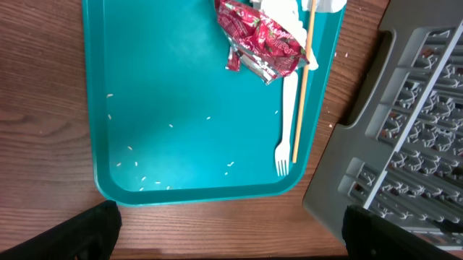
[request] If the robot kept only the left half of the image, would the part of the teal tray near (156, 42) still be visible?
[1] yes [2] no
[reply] 1
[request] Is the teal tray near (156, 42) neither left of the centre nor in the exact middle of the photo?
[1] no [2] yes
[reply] 1
